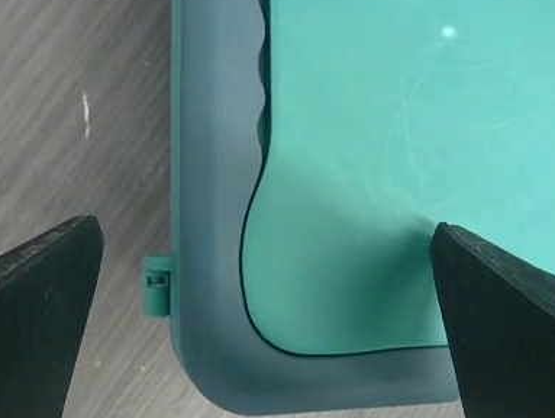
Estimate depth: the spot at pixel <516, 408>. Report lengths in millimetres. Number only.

102

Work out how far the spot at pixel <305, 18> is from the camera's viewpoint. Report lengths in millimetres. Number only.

156

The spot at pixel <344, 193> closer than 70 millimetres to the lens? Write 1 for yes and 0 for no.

0

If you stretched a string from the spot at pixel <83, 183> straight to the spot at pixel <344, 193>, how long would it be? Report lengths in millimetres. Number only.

181

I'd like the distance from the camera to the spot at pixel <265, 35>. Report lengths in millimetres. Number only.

154

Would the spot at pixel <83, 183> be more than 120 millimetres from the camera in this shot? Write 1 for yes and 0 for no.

1

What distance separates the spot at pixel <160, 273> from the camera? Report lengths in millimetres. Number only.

159

